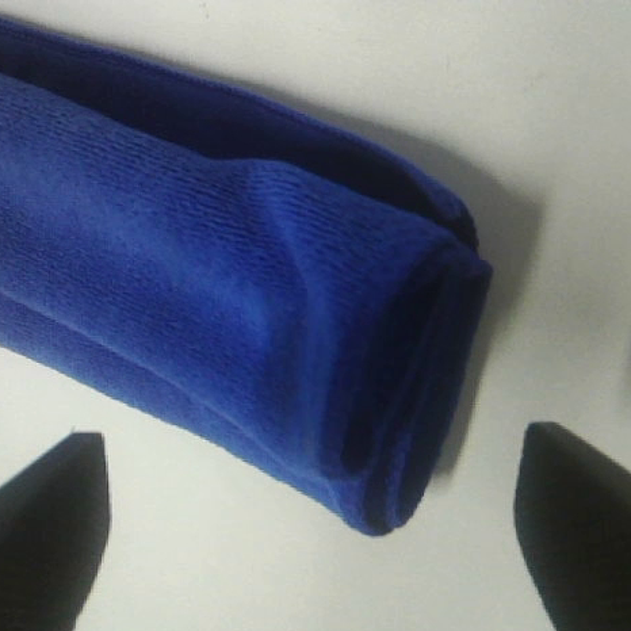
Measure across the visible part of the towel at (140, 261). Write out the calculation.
Actual size: about 9.1 cm
Edges: (80, 379), (231, 87)
Apparent size = sqrt((231 - 80)^2 + (379 - 87)^2) = 329 px
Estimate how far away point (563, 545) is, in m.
0.103
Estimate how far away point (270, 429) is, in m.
0.139
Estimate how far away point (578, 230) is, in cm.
14.4
